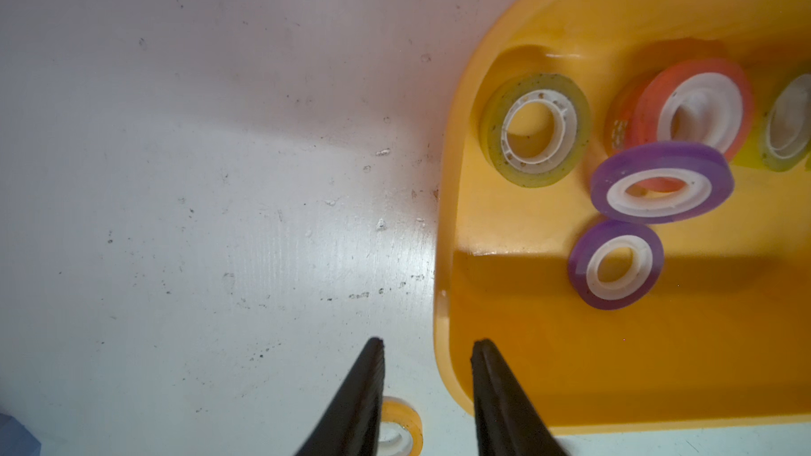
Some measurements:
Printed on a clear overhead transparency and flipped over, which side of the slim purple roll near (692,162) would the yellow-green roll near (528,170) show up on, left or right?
right
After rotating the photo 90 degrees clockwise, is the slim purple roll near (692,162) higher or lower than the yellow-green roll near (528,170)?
lower
